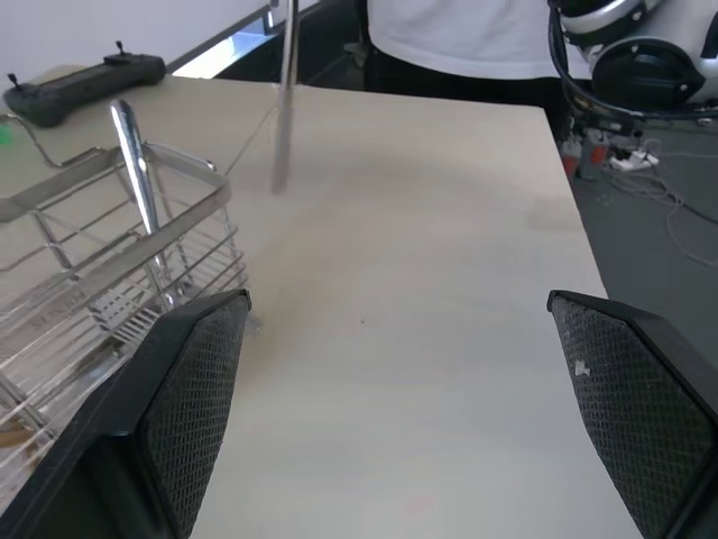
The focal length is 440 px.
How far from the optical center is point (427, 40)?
2.261 ft

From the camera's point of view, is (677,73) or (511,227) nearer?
(677,73)

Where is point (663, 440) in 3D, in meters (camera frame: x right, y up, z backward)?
(0.046, -0.025, -0.066)

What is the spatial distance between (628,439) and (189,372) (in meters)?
0.074

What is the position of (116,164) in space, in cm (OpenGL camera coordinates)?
(-14.5, 6.4, -26.1)

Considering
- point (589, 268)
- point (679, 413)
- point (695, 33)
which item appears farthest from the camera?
point (589, 268)

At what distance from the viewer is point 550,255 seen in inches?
16.00

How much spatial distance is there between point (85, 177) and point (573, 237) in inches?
15.98

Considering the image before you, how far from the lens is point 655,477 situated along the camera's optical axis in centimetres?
6.7

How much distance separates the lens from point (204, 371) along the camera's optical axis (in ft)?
0.251

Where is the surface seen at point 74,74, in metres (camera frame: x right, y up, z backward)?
(-0.401, 0.279, -0.615)

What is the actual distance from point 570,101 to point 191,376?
0.352 m

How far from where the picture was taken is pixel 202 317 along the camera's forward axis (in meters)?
0.078

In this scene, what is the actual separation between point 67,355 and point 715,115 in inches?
18.37

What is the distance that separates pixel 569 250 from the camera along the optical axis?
0.412 m

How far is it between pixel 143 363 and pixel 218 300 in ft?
0.082

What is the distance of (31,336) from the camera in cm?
18.1

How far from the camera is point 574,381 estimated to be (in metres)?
0.094

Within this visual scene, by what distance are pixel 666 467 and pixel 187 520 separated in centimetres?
7.3

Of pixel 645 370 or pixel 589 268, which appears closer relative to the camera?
pixel 645 370

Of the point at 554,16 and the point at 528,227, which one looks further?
the point at 528,227

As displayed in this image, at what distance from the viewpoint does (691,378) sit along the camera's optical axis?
0.205 ft

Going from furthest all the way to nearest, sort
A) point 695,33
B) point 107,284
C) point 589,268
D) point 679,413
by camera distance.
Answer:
point 589,268, point 695,33, point 107,284, point 679,413
